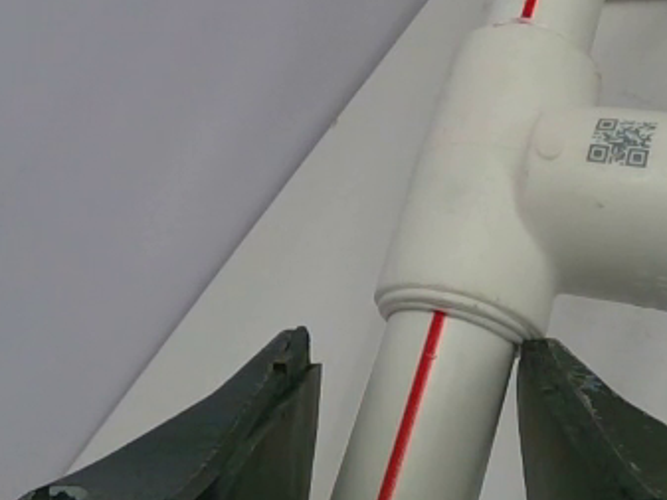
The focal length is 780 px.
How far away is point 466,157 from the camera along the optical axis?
0.424ft

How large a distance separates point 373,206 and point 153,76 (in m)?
0.19

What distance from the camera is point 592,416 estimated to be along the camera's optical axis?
9.7 cm

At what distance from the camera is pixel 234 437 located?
95 millimetres

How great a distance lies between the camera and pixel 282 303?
2.017 ft

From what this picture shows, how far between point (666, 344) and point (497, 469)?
0.440 ft

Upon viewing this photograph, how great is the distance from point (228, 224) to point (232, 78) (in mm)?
122

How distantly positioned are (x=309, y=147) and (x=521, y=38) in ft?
1.82

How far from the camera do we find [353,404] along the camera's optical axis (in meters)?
0.55

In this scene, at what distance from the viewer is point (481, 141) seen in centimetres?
12.9

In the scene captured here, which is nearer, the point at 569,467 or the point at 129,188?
the point at 569,467

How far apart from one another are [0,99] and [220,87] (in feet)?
0.56

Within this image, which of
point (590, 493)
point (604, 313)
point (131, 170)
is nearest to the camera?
point (590, 493)

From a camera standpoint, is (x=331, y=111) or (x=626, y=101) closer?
(x=626, y=101)

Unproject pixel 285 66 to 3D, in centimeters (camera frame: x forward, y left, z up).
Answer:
(67.3, 3.9, 15.6)

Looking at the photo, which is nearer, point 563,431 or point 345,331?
point 563,431

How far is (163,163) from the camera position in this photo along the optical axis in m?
0.63

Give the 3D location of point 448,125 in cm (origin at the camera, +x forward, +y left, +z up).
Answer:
(13.5, -2.0, 2.2)

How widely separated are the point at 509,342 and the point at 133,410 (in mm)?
554

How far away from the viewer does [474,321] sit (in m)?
0.12

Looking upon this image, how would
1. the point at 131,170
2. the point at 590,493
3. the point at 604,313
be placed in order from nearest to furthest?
the point at 590,493
the point at 604,313
the point at 131,170

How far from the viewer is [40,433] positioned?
2.111ft

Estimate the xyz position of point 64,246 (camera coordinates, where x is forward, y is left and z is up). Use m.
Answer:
(0.595, 0.195, 0.002)
